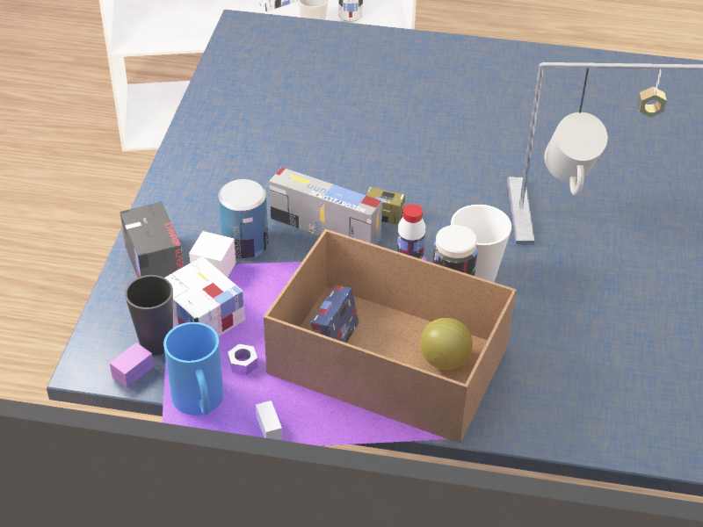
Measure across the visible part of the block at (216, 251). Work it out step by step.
Physical size ≈ 6.7 cm
Opposite edges: (195, 243), (235, 259)
Apparent size = √((235 − 195)² + (259 − 243)²) = 43 px
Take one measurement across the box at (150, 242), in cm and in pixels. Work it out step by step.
Physical size ≈ 8.3 cm
Opposite edges: (126, 248), (176, 236)
Apparent size = √((176 − 126)² + (248 − 236)²) = 51 px
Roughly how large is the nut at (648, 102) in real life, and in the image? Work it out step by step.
Physical size ≈ 4.2 cm
Opposite edges: (638, 107), (664, 96)
Apparent size = √((664 − 638)² + (107 − 96)²) = 28 px
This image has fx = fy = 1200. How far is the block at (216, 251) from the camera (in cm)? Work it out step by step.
Depth = focal length × physical size ÷ apparent size = 1200 × 6.7 ÷ 43 = 187.0 cm
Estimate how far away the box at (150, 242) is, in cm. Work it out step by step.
Depth = focal length × physical size ÷ apparent size = 1200 × 8.3 ÷ 51 = 195.3 cm
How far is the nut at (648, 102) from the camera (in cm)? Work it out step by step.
Depth = focal length × physical size ÷ apparent size = 1200 × 4.2 ÷ 28 = 180.0 cm
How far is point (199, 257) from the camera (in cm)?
182.0
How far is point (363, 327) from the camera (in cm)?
180.4
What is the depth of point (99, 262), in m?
3.021
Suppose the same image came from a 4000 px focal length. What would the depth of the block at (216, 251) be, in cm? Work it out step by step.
Depth = focal length × physical size ÷ apparent size = 4000 × 6.7 ÷ 43 = 623.3 cm
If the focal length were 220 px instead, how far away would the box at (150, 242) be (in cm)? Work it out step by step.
Depth = focal length × physical size ÷ apparent size = 220 × 8.3 ÷ 51 = 35.8 cm
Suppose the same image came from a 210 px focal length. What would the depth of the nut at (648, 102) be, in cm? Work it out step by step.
Depth = focal length × physical size ÷ apparent size = 210 × 4.2 ÷ 28 = 31.5 cm
